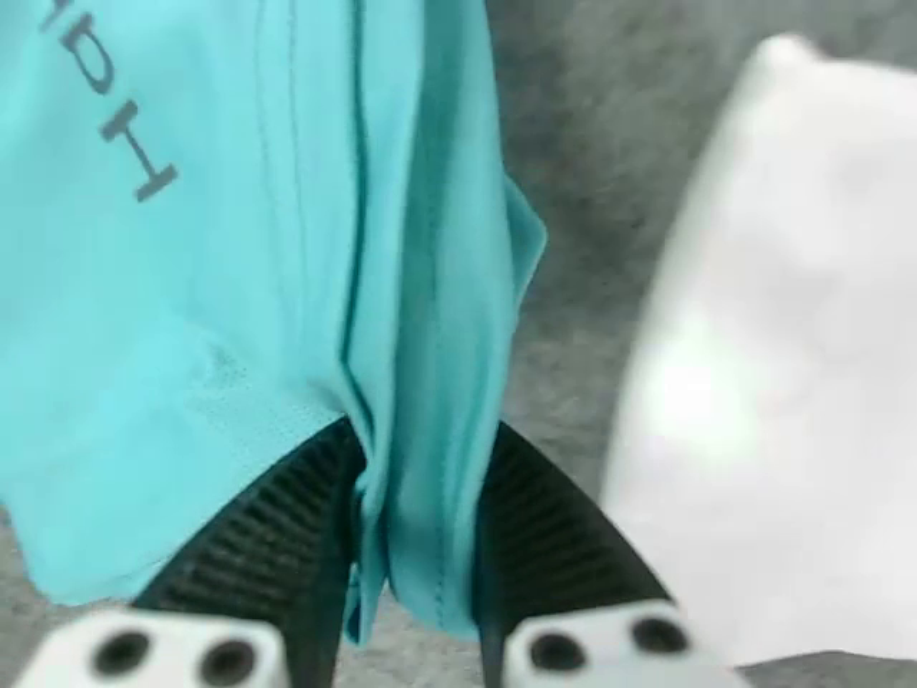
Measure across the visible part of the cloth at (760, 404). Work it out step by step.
Actual size ~ 16.0 cm
Opposite edges: (760, 49), (760, 660)
Apparent size = 660 - 49 = 611 px
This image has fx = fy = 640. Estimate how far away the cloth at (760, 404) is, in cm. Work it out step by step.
Distance from the camera = focal length * actual size / apparent size = 640 * 16.0 / 611 = 16.8 cm
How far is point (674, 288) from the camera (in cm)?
15.7
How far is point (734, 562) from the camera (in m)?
0.18
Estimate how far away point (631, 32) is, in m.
0.14
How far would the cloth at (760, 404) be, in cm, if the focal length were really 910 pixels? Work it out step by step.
Distance from the camera = focal length * actual size / apparent size = 910 * 16.0 / 611 = 23.8 cm
